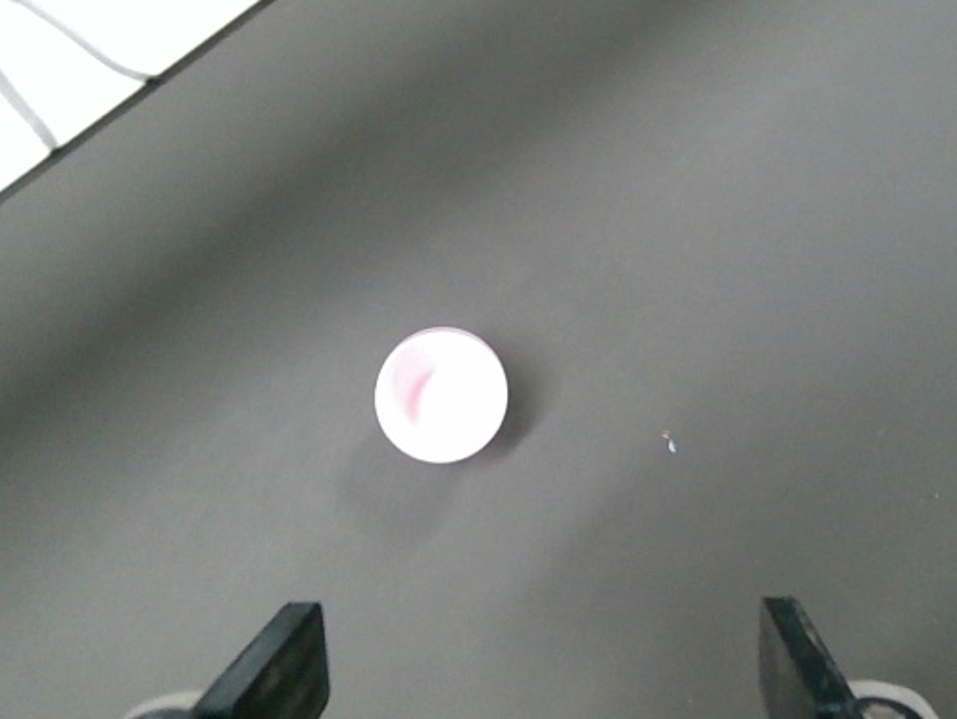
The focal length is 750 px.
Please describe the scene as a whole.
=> A round, very bright white object with a faint pink patch rests on a plain grey surface and casts soft shadows. Two dark gripper fingers extend into view from the bottom, one on the left and one on the right. A bright white area crossed by grey lines occupies the upper left corner, and a tiny pale speck lies to the right of the round object.
up or down in the cam view to aim at the cup at pixel (441, 396)
=> Up.
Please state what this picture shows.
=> The picture shows a round white object with a pinkish mark on a grey surface, with two dark gripper fingers at the bottom edge.
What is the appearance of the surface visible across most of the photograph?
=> A plain, dark grey surface.
Left/right offset of the cup at pixel (441, 396) with respect to the end effector? Roughly is fine.
=> 0.09 m to the left.
